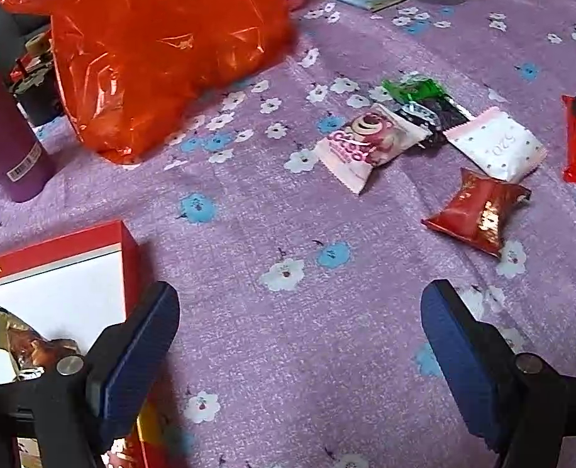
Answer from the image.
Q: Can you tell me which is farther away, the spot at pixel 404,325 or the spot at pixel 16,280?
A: spot at pixel 16,280
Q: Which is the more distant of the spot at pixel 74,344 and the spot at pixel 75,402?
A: spot at pixel 74,344
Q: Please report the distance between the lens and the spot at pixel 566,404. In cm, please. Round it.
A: 6
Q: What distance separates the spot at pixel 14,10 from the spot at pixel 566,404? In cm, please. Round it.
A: 44
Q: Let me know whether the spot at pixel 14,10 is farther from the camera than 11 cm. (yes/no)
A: Yes
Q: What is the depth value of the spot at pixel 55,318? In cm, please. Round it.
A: 23
